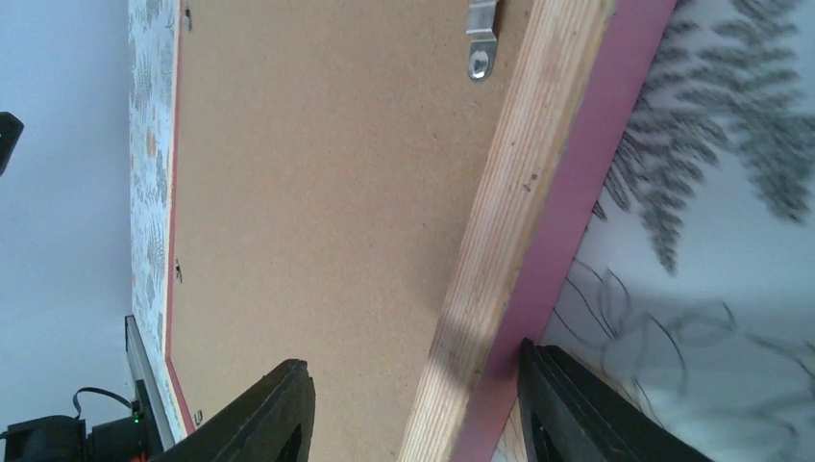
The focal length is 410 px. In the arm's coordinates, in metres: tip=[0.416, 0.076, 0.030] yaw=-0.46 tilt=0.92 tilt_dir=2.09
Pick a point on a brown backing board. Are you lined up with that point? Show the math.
Brown backing board: at (337, 120)
Spot straight below the gripper: (450, 371)
Gap right in the image ≈ -0.068 m
Gap up in the image ≈ 0.079 m
Image right, in the arm's axes = (cos(yaw), sin(yaw)) = (cos(-0.46), sin(-0.46)) = (0.896, -0.444)
Image up, in the arm's axes = (-sin(yaw), cos(yaw)) = (0.444, 0.896)
Move = gap right * image right + gap up * image up = -0.068 * (0.896, -0.444) + 0.079 * (0.444, 0.896) = (-0.026, 0.101) m
New position = tip + move = (0.416, 0.076) + (-0.026, 0.101) = (0.390, 0.177) m
Distance to move = sqrt((-0.026)^2 + 0.101^2) = 0.104 m
Lined up (within 0.02 m)? 0.104 >= 0.02, so no
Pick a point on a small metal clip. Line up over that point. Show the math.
Small metal clip: at (484, 33)
Spot straight below the gripper: (450, 371)
Gap right in the image ≈ 0.007 m
Gap up in the image ≈ 0.084 m
Image right, in the arm's axes = (cos(yaw), sin(yaw)) = (cos(-0.46), sin(-0.46)) = (0.896, -0.444)
Image up, in the arm's axes = (-sin(yaw), cos(yaw)) = (0.444, 0.896)
Move = gap right * image right + gap up * image up = 0.007 * (0.896, -0.444) + 0.084 * (0.444, 0.896) = (0.044, 0.072) m
New position = tip + move = (0.416, 0.076) + (0.044, 0.072) = (0.460, 0.148) m
Distance to move = sqrt(0.044^2 + 0.072^2) = 0.084 m
Lined up before moving (within 0.02 m)? 0.084 >= 0.02, so no
